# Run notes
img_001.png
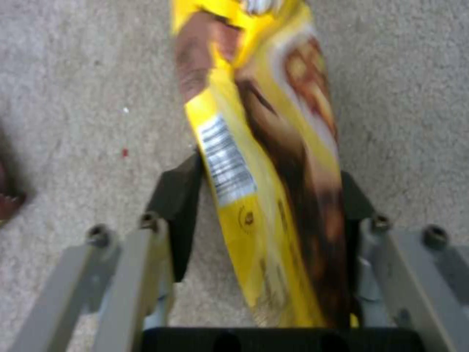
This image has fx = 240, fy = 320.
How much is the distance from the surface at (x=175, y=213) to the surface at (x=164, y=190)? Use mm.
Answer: 14 millimeters
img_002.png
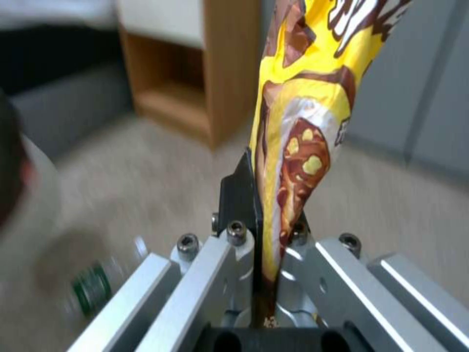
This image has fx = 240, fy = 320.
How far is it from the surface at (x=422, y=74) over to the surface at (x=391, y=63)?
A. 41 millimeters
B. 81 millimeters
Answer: B
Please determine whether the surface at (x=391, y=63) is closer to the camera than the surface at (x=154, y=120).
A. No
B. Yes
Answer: B
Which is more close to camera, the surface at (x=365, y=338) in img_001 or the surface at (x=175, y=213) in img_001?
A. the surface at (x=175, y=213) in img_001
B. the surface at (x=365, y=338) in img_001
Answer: B
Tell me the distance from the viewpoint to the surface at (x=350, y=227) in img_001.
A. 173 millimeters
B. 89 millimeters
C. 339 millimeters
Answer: B
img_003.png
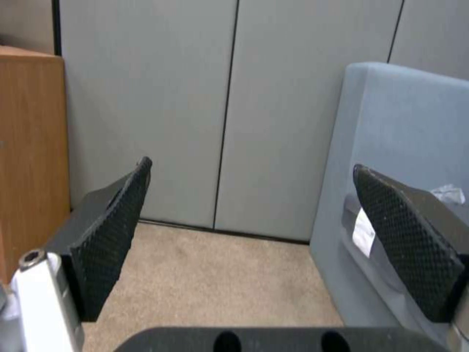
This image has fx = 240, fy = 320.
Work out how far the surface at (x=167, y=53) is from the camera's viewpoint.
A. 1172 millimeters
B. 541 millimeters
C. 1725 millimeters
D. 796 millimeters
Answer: D
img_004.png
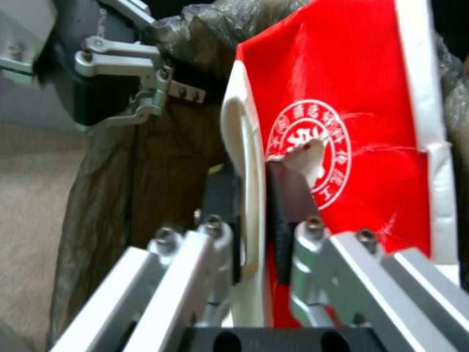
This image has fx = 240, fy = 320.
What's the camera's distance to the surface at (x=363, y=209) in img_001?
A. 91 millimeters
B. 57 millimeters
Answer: A
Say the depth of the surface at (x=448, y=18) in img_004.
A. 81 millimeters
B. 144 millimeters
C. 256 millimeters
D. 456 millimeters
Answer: D
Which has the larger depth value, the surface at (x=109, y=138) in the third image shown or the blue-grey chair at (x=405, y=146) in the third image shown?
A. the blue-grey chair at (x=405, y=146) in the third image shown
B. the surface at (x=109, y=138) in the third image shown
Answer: B
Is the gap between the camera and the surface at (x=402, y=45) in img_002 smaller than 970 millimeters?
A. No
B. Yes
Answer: B
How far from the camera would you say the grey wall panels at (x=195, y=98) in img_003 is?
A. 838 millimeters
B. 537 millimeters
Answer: A
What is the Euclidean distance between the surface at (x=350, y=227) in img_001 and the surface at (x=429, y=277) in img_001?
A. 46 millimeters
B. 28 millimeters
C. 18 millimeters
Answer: B
